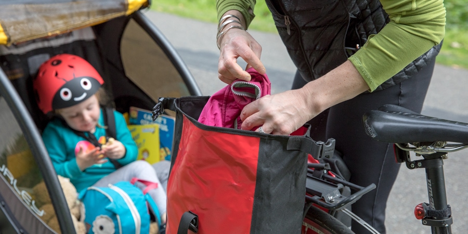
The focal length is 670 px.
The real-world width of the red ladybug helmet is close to 20 cm.
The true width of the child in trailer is 24 cm.
